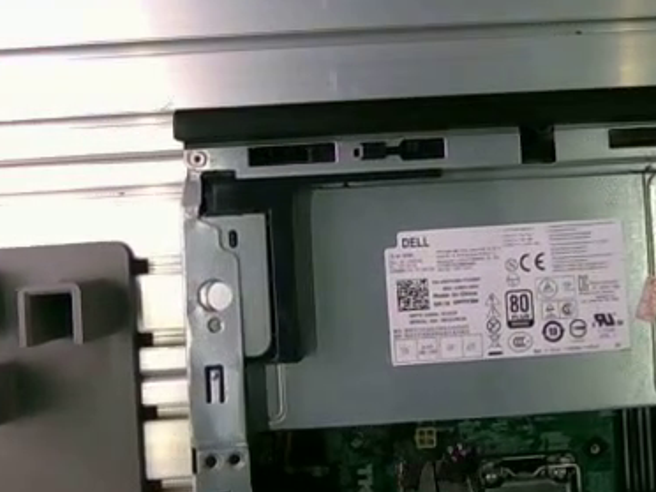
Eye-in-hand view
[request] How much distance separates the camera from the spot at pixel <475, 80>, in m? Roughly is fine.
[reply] 0.38 m.
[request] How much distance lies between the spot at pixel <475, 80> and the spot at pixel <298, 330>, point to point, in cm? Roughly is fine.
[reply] 21 cm.
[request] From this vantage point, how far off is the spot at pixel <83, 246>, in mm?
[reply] 386 mm.
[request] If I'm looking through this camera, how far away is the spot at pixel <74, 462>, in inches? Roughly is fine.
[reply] 15 in.
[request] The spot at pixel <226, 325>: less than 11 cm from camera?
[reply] No.
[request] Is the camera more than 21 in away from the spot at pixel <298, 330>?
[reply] No.
